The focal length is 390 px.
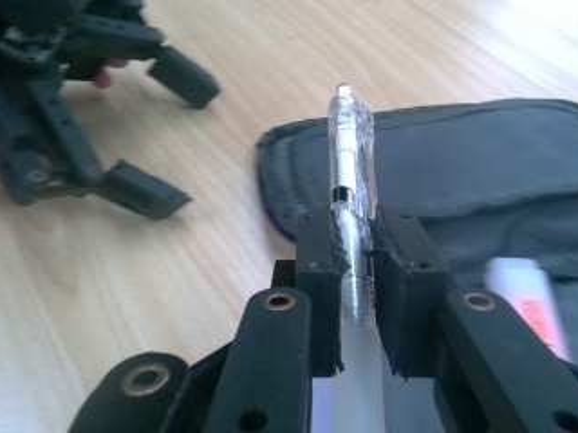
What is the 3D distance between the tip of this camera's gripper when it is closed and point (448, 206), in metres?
0.086

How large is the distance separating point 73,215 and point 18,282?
0.041m

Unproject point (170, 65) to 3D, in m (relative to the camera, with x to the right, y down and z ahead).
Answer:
(-0.071, -0.091, 0.242)

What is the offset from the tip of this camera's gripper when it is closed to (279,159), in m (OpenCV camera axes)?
(-0.022, -0.037, 0.105)

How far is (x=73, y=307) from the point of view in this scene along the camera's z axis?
0.189 metres

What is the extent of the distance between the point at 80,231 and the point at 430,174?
184mm

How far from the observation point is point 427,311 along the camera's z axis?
0.229ft

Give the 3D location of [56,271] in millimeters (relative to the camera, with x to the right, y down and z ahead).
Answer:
(-113, 27, 200)

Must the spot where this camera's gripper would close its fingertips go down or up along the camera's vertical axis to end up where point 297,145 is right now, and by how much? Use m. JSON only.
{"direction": "up", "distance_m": 0.046}

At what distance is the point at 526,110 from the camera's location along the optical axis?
0.232m

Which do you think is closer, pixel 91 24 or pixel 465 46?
pixel 91 24

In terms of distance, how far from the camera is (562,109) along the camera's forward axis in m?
0.232

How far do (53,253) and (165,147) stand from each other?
8.5 centimetres

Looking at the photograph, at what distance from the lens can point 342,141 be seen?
10.1cm

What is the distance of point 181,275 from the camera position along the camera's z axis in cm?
19.8

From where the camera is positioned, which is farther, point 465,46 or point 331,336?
point 465,46

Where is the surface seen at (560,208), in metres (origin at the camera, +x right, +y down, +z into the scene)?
(0.135, -0.004, 0.184)

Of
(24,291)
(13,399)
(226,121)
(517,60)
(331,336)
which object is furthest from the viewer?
(517,60)

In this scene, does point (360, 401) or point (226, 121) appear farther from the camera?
point (226, 121)

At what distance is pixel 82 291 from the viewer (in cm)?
19.3

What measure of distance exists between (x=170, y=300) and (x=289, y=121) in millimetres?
135

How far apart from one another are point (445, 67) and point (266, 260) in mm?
212

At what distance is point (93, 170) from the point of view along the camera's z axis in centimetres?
17.6

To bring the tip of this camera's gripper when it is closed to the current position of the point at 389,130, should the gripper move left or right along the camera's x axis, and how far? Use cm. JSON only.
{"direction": "right", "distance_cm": 4.2}

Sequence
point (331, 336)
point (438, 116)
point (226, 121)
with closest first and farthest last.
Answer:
1. point (331, 336)
2. point (438, 116)
3. point (226, 121)

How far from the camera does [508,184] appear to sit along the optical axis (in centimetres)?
18.3

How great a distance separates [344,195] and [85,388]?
0.477ft
